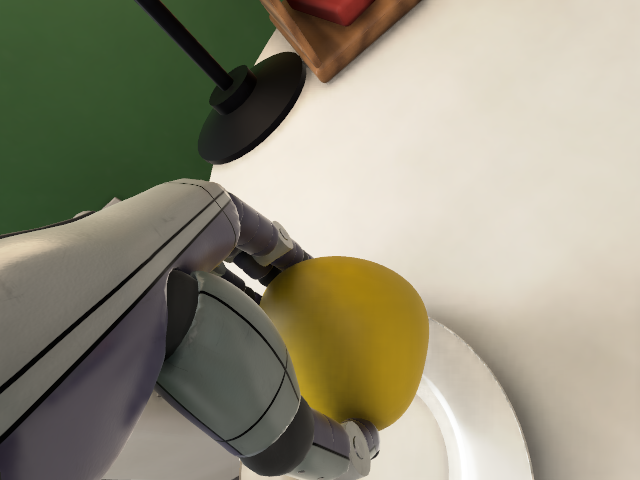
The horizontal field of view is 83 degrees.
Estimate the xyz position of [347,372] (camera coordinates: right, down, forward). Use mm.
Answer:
(10, 50, 135)

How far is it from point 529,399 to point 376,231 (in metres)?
0.162

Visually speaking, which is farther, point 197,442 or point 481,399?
point 197,442

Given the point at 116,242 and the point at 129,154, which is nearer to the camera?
the point at 116,242

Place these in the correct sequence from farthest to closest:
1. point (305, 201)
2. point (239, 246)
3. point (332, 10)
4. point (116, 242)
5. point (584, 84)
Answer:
point (332, 10) > point (305, 201) > point (584, 84) > point (239, 246) > point (116, 242)

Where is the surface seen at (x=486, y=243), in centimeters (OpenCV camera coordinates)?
(11.5, 0.2, 25.1)

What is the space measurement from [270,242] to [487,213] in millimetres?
178

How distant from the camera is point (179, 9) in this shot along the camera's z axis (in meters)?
0.916

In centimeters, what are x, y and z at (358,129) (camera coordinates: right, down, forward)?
(4.2, -12.1, 39.5)

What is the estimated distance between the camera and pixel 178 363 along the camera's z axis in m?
0.076

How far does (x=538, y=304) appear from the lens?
215mm

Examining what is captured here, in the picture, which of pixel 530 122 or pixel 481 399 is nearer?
pixel 481 399

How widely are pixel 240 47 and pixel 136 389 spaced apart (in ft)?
3.682

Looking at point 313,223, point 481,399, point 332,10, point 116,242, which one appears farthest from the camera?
point 332,10

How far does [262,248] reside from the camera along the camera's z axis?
15.5 cm

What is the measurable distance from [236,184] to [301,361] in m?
0.382

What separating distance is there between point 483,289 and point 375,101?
0.253m

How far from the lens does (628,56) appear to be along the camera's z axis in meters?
0.258

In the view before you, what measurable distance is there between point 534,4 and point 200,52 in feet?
1.310

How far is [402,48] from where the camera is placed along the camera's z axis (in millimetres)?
422

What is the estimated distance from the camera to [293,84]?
50.9 cm

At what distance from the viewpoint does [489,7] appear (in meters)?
0.370

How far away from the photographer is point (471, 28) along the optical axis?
370mm
